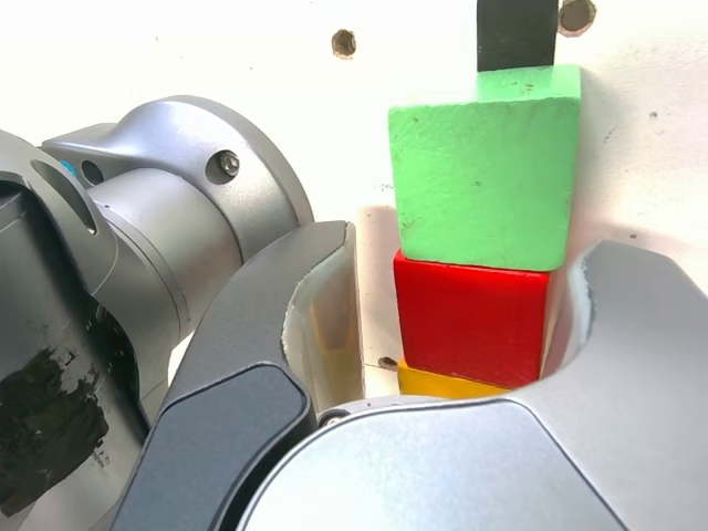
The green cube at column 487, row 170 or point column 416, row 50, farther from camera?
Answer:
Point column 416, row 50.
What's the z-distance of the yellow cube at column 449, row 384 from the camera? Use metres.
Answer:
About 0.132 metres.
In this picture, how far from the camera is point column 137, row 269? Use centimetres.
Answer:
About 13.0 centimetres.
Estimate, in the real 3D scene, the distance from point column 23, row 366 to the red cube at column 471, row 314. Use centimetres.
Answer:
About 11.3 centimetres.
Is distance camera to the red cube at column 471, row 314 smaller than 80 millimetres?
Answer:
No.
